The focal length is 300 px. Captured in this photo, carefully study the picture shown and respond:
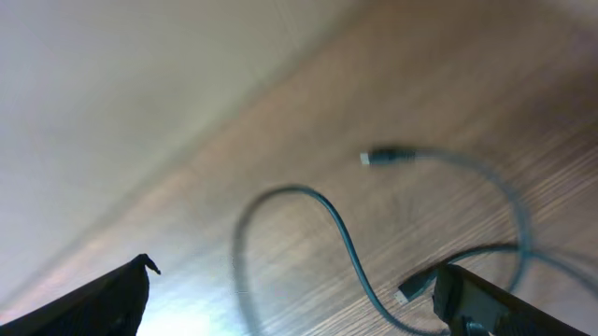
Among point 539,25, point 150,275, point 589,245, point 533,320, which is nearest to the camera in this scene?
point 533,320

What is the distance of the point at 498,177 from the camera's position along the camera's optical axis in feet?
0.904

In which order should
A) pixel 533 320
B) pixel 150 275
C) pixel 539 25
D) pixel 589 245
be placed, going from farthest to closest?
pixel 150 275, pixel 539 25, pixel 589 245, pixel 533 320

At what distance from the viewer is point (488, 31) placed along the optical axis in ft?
1.015

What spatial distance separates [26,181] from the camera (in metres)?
0.282

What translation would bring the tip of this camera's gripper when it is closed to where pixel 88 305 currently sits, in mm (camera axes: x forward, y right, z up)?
(-27, -47, 3)

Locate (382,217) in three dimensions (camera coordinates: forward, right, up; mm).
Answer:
(297, 85, -50)

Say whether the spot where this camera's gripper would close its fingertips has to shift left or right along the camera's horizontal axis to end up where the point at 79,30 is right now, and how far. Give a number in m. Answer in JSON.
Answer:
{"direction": "left", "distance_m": 0.150}

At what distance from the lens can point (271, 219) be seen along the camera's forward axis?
32.9 cm

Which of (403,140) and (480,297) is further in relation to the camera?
(403,140)

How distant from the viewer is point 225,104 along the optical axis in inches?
14.01

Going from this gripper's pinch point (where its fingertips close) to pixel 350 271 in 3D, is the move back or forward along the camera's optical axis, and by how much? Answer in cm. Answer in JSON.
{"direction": "forward", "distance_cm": 19.8}

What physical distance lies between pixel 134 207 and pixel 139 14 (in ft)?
0.819

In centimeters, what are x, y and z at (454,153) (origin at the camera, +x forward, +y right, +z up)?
(29.1, 15.3, 1.3)

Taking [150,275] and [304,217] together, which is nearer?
[304,217]

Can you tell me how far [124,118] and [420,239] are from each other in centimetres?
30.4

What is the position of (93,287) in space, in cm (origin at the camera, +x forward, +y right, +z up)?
(7.3, -4.9, -2.9)

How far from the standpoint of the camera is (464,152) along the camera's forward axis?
28.9 centimetres

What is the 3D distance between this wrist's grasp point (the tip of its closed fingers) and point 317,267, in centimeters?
22.0

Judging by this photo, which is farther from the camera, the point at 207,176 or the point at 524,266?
the point at 207,176

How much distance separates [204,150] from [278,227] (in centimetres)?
13.7

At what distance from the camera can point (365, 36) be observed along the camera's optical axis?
1.141 ft

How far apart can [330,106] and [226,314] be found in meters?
0.250

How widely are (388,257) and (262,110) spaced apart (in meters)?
0.215

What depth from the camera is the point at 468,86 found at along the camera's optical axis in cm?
30.2

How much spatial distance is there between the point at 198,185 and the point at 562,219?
36.2 cm

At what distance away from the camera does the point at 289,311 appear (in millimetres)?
301
